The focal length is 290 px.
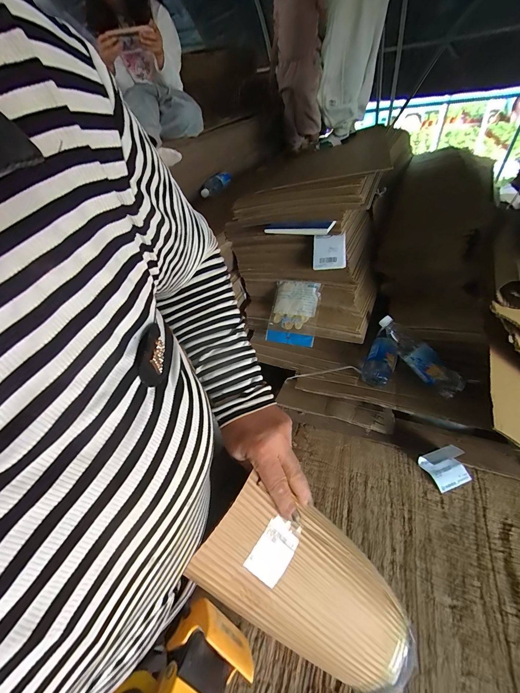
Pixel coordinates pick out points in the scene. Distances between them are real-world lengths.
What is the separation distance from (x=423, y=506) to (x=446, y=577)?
0.109 metres

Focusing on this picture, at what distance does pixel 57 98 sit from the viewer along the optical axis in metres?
0.125

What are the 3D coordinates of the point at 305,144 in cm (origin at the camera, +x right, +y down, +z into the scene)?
(25.2, -111.2, 157.5)

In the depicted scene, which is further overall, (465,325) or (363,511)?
(465,325)

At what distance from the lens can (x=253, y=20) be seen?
1.763 meters

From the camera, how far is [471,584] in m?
0.471

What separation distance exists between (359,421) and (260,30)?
7.859 ft

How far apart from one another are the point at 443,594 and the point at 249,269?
0.806 meters

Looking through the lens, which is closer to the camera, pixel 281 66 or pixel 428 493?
pixel 428 493

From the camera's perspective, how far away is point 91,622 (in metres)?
0.145

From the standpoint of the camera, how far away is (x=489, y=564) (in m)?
0.491

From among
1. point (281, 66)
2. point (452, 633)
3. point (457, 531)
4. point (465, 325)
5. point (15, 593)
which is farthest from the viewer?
point (281, 66)

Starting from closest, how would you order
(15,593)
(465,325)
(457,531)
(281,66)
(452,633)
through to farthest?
(15,593)
(452,633)
(457,531)
(465,325)
(281,66)

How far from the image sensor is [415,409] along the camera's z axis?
0.671 metres

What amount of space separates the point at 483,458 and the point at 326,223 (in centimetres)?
63.2

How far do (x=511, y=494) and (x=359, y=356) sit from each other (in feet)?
1.324

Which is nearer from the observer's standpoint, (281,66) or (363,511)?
(363,511)

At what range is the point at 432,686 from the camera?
1.283 feet

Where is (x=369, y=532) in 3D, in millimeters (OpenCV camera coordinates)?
(205, 348, 535)

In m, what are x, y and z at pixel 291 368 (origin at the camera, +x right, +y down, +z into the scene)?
(0.089, 0.063, 0.808)

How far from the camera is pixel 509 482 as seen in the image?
23.19 inches

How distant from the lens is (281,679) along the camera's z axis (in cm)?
40.4

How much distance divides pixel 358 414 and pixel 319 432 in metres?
0.112
